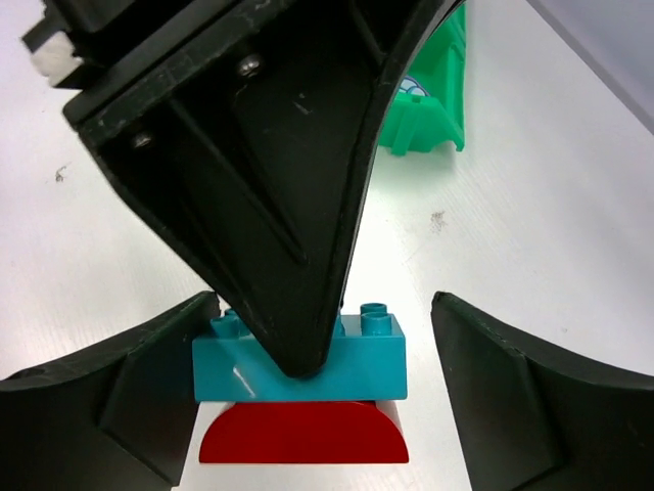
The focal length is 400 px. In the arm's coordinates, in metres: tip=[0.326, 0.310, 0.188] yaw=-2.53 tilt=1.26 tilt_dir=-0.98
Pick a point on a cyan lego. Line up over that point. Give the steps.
Cyan lego: pixel (364, 368)
Where the gripper would land: (323, 300)
Offset right in the picture: about 0.010 m
Offset up in the picture: about -0.028 m
Picture right, in the arm's axes = (cos(yaw), sin(yaw)) = (cos(-2.53), sin(-2.53)) = (-0.819, -0.574)
Picture up, in the arm's axes = (-sin(yaw), cos(yaw)) = (0.574, -0.819)
Move = offset right * picture right + offset up * picture up = 0.010 * (-0.819, -0.574) + (-0.028) * (0.574, -0.819) = (-0.024, 0.017) m
Target = tip + move = (0.326, 0.310) + (-0.024, 0.017) = (0.302, 0.327) m
Distance to move = sqrt((-0.024)^2 + 0.017^2) = 0.029 m
Lined up already (within 0.02 m)? 0.029 >= 0.02, so no
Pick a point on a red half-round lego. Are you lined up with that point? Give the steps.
Red half-round lego: pixel (351, 432)
Where the gripper would land: (323, 300)
Offset right in the picture: about 0.007 m
Offset up in the picture: about -0.044 m
Picture right, in the arm's axes = (cos(yaw), sin(yaw)) = (cos(-2.53), sin(-2.53)) = (-0.819, -0.574)
Picture up, in the arm's axes = (-sin(yaw), cos(yaw)) = (0.574, -0.819)
Move = offset right * picture right + offset up * picture up = 0.007 * (-0.819, -0.574) + (-0.044) * (0.574, -0.819) = (-0.031, 0.032) m
Target = tip + move = (0.326, 0.310) + (-0.031, 0.032) = (0.295, 0.342) m
Distance to move = sqrt((-0.031)^2 + 0.032^2) = 0.045 m
Lined up (within 0.02 m)? 0.045 >= 0.02, so no
